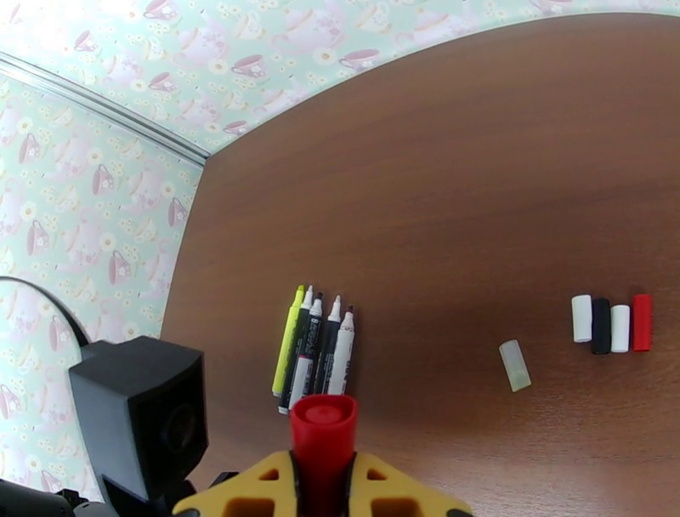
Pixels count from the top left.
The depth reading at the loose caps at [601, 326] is 0.19 metres.
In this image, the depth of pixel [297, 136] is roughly 0.52 metres.
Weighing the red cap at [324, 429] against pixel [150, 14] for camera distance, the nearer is the red cap at [324, 429].
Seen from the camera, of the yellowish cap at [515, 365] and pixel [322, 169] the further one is pixel [322, 169].
